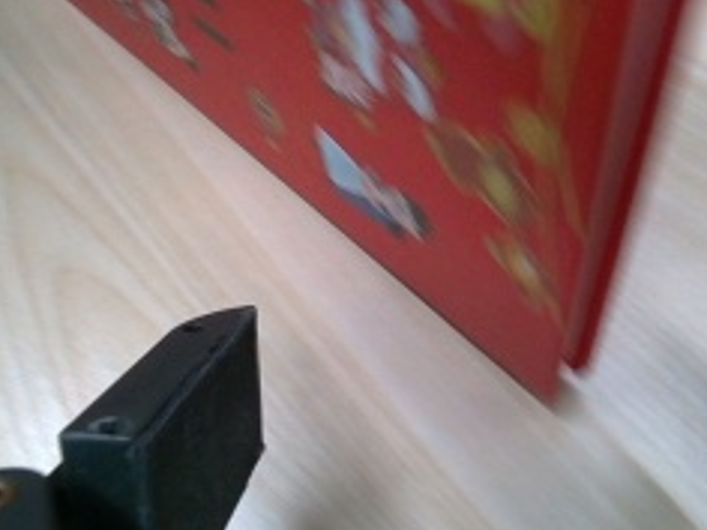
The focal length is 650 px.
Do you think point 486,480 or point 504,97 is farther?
point 486,480

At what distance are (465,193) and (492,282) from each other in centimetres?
1.6

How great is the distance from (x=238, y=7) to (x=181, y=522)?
8.3cm

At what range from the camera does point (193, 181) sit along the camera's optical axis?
0.165m

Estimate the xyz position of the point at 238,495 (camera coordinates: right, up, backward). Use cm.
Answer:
(-1.4, -2.9, -8.2)

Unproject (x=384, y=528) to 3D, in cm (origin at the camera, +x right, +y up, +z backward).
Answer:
(0.6, -4.5, -11.0)

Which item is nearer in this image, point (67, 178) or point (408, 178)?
point (408, 178)

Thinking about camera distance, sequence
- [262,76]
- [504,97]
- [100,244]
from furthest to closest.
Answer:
[100,244] > [262,76] > [504,97]

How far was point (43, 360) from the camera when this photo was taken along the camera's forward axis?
0.140 metres

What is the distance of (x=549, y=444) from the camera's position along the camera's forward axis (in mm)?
114

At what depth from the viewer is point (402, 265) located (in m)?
0.131

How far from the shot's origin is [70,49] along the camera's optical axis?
20.3cm

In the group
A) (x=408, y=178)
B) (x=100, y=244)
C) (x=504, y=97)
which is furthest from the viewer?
(x=100, y=244)

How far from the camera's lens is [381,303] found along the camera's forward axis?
0.449ft

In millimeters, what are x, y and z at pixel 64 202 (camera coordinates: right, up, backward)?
(-69, 15, -166)

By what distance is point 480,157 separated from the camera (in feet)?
0.261

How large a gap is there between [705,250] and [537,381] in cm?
5.2

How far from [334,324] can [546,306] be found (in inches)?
2.28

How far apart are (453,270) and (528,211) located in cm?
2.6

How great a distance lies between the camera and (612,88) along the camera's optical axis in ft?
0.215

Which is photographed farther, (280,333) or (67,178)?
(67,178)

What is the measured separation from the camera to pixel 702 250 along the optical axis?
0.134 metres

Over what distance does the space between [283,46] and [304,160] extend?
0.031 meters
